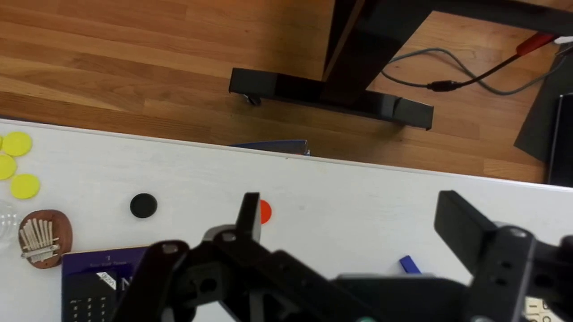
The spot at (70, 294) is two inches above the tabletop.
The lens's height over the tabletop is seventeen inches.
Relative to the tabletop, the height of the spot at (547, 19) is two inches.
